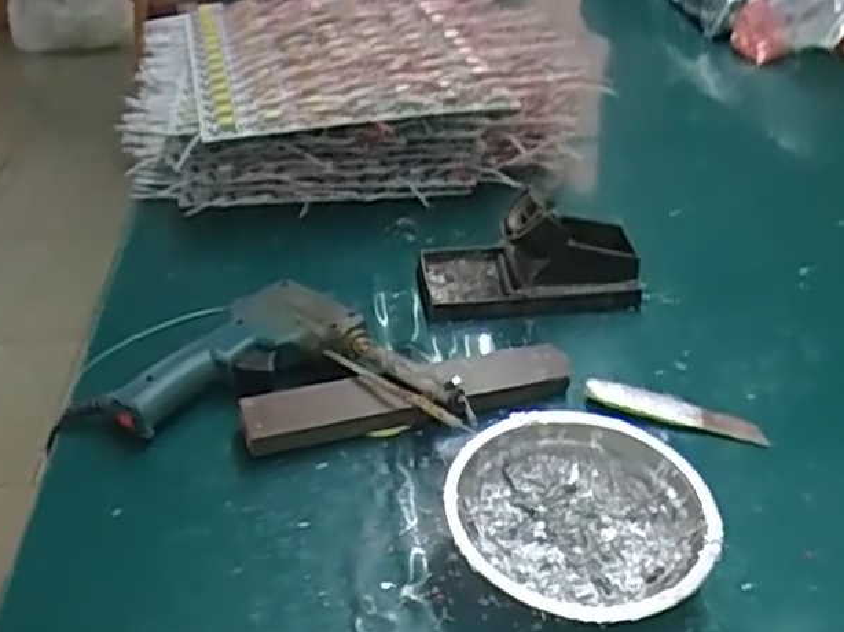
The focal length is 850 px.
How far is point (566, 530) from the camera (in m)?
0.402
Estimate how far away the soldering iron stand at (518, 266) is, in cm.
58.8
